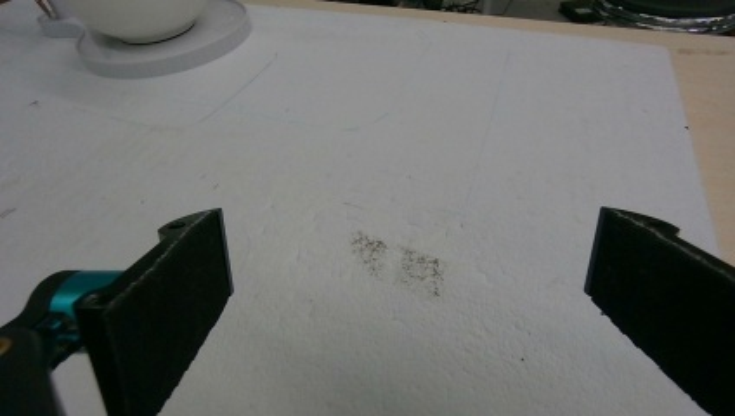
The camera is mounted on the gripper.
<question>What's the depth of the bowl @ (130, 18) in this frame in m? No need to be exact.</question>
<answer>Somewhere near 0.32 meters.</answer>
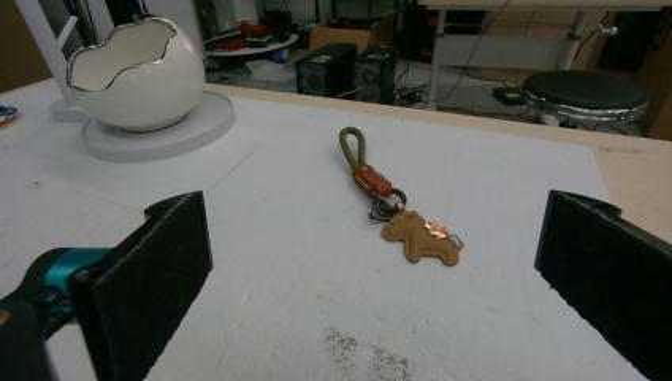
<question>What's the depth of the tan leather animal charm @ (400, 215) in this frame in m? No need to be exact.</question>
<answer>Somewhere near 0.27 meters.</answer>
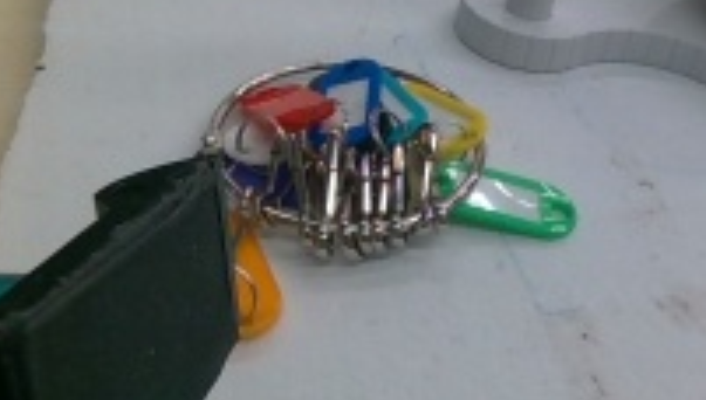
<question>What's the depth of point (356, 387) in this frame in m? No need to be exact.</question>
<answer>Somewhere near 0.19 meters.</answer>
